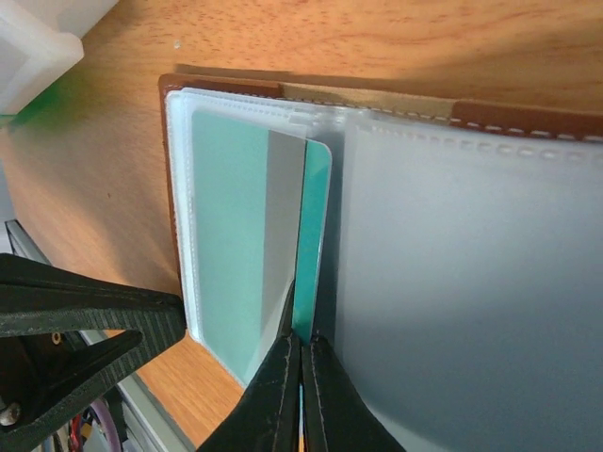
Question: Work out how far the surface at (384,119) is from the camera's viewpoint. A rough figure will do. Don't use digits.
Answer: seven centimetres

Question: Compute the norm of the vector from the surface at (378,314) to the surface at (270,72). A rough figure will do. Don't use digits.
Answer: six centimetres

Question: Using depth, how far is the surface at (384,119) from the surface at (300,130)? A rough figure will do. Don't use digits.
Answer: two centimetres

